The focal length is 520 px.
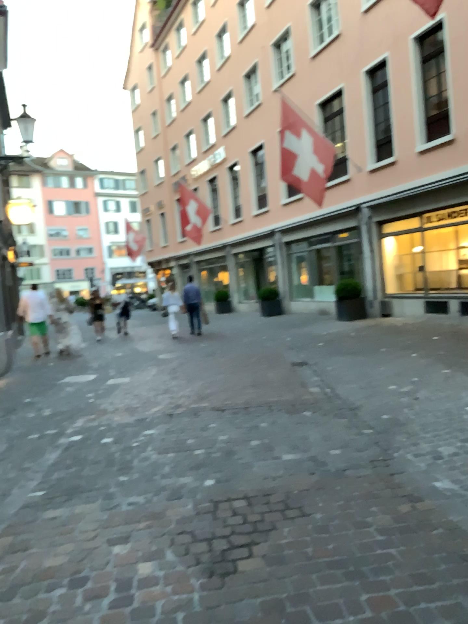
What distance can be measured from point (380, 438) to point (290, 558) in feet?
6.23

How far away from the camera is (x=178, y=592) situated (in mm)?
2191

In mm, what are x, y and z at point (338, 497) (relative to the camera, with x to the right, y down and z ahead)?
(615, 1116, 3031)

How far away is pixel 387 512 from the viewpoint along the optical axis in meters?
2.80

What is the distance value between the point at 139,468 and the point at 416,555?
6.79 ft

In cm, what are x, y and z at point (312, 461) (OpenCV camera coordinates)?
(56, 110, 368)

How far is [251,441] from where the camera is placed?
13.8ft

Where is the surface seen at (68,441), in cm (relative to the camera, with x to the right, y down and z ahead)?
(-145, 120, 459)

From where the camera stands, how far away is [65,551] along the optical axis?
264cm

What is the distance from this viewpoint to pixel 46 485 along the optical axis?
3.61m

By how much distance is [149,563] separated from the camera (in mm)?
2447

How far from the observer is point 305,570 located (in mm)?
2279

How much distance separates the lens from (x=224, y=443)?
4195 millimetres

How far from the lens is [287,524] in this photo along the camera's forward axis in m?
2.73
